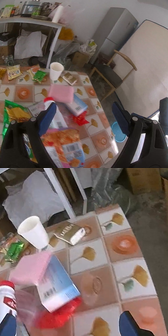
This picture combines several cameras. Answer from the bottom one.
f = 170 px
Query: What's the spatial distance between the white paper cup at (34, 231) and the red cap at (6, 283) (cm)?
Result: ~16.6 centimetres
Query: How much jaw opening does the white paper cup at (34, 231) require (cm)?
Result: Roughly 6.3 centimetres.
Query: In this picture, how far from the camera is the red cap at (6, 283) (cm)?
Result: 36.7 centimetres, roughly.
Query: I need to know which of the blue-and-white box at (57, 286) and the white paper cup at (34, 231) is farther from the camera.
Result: Probably the white paper cup.
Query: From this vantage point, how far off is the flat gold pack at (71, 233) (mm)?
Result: Looks like 445 millimetres.
